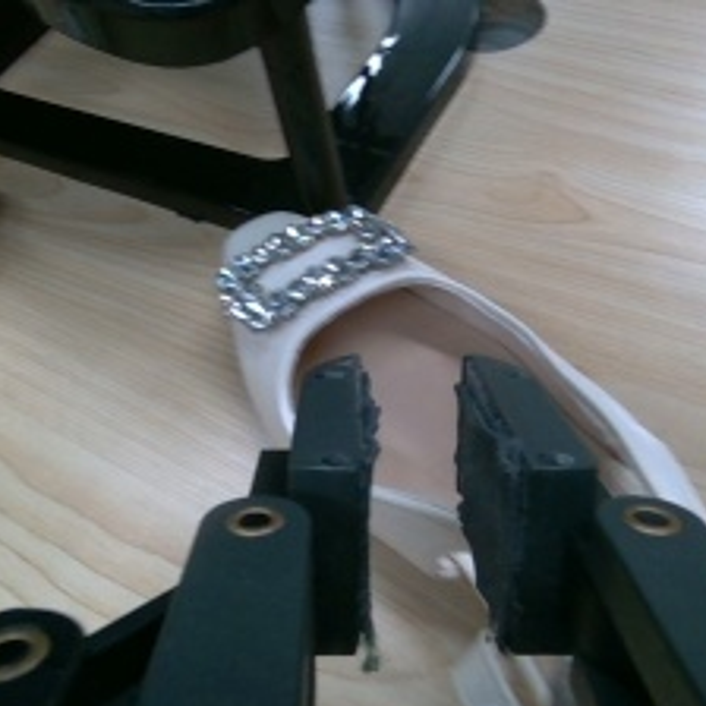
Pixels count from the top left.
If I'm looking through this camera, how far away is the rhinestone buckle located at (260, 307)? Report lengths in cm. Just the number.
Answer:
19.8
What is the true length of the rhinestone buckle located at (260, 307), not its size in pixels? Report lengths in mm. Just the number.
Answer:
56
